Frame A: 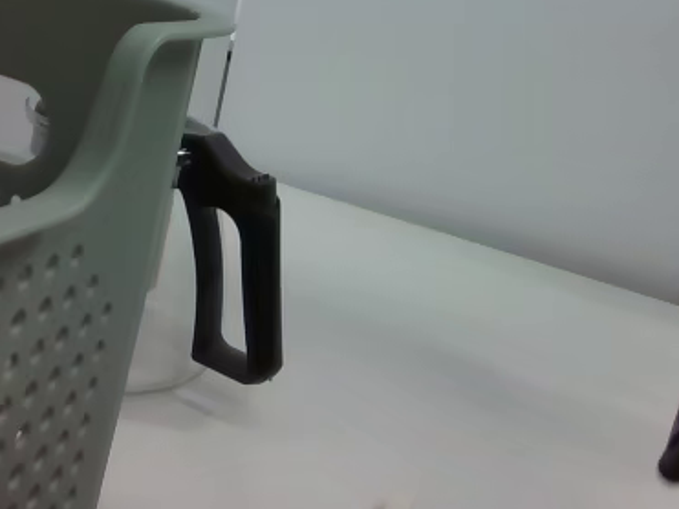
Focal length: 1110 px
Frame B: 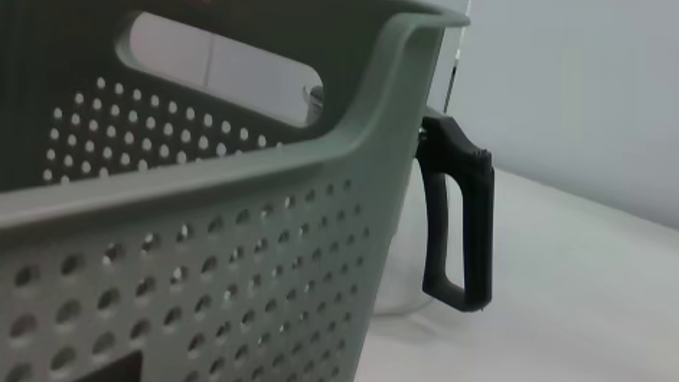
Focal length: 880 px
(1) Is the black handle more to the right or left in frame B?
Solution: Right
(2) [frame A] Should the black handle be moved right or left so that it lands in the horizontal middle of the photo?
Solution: Right
